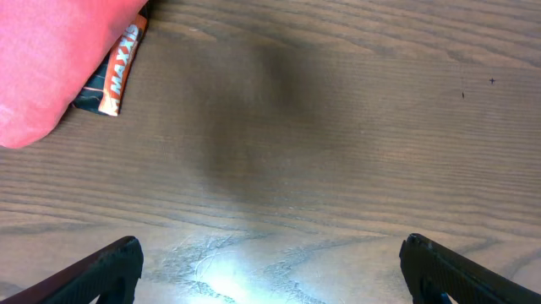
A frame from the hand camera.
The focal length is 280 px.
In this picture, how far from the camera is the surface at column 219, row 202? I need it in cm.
around 24.9 cm

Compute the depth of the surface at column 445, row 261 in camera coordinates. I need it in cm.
around 7.4 cm

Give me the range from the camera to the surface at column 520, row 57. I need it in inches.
around 11.6 in

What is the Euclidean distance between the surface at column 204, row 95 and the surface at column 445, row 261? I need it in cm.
around 23.4 cm

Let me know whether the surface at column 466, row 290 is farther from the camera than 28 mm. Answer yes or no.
yes

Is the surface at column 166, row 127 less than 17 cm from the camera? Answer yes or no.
no

